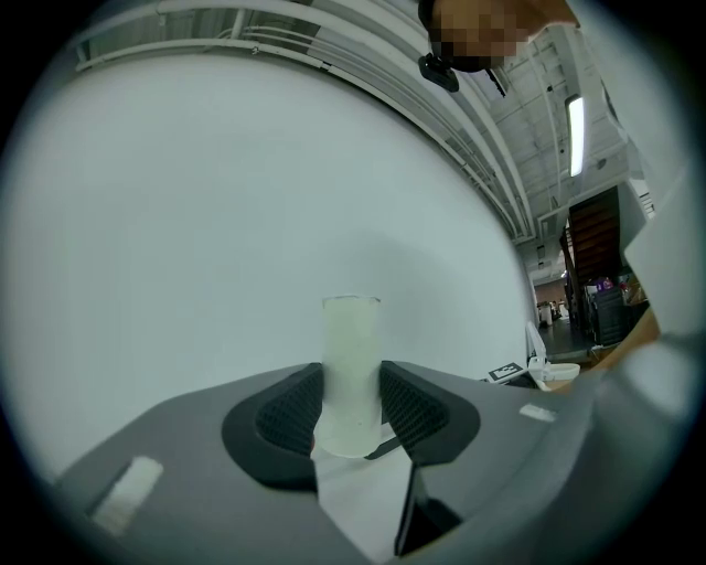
Input: Looking at this photo, what's the depth of the surface at x=456, y=256? A rough figure will do. Reply in plain English.
Output: Depth: 68 cm.
Input: Please report the distance between the lens and the bare pale cardboard tube located at x=351, y=359. A rough figure will do. Reply in plain English.
Output: About 10 cm.
Input: what depth is the surface at x=344, y=235 at
A rough figure will do. Reply in plain English.
Output: Around 38 cm.
Input: Depth reading at the surface at x=481, y=189? A rough figure will do. Reply in plain English.
Output: The surface at x=481, y=189 sits about 156 cm away.
Input: How far are the bare pale cardboard tube located at x=351, y=359 and the surface at x=503, y=321 from each other? A rough figure will do. Reply in plain English.
Output: Straight line: 134 cm.
Input: How far is the surface at x=339, y=209 located from the surface at x=456, y=256? A rough figure will do. Reply in plain English.
Output: I get 58 cm.
